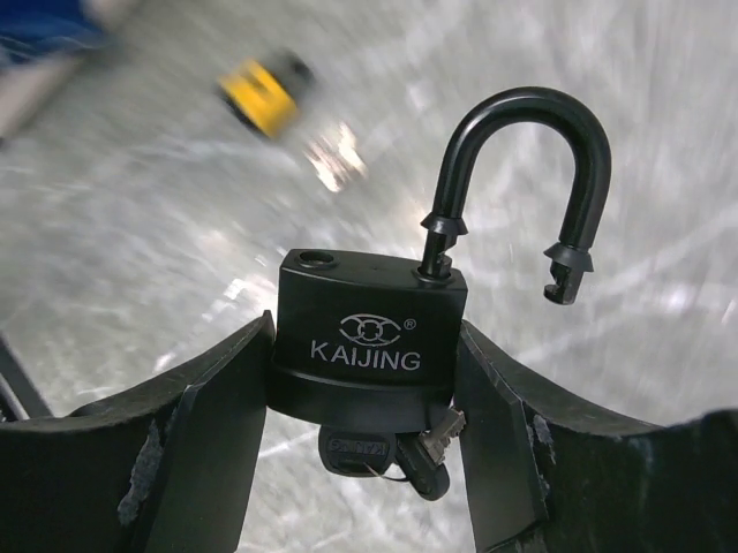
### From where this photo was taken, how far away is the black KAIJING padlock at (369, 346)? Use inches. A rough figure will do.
Around 5 inches

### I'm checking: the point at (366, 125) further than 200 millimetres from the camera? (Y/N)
Y

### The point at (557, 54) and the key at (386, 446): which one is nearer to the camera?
The key at (386, 446)

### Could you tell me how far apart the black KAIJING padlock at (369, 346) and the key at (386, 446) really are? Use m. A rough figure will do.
Around 0.03 metres

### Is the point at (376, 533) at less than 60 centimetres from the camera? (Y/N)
Y

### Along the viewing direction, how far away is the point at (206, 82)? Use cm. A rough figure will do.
Around 40 centimetres

